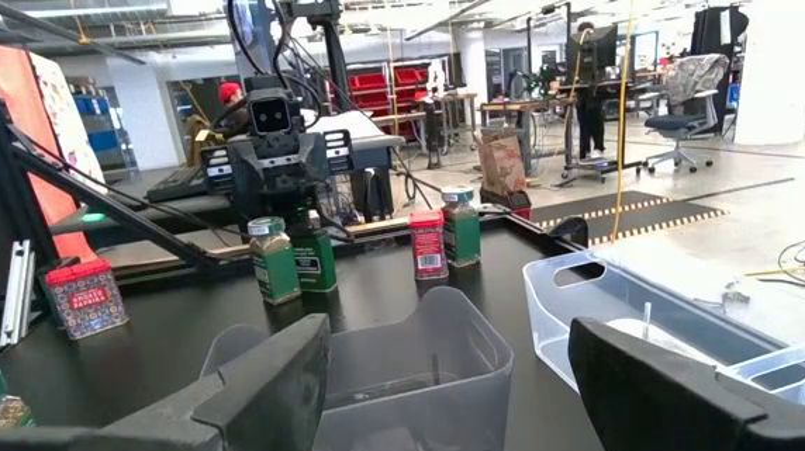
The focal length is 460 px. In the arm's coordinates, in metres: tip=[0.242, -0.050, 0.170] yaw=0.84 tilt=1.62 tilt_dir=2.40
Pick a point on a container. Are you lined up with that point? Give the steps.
Container: pixel (739, 328)
Where the gripper would land if lowered vertically: below the image
Gap right in the image ≈ 0.259 m
Gap up in the image ≈ 0.255 m
Image right, in the arm's axes = (cos(yaw), sin(yaw)) = (cos(0.84), sin(0.84)) = (0.667, 0.745)
Image up, in the arm's axes = (-sin(yaw), cos(yaw)) = (-0.745, 0.667)
Move = gap right × image right + gap up × image up = 0.259 × (0.667, 0.745) + 0.255 × (-0.745, 0.667) = (-0.017, 0.363) m
Goal = tip + move = (0.242, -0.050) + (-0.017, 0.363) = (0.225, 0.313) m
Distance to move = √((-0.017)² + 0.363²) = 0.363 m
Lined up (within 0.02 m)? 0.363 ≥ 0.02, so no
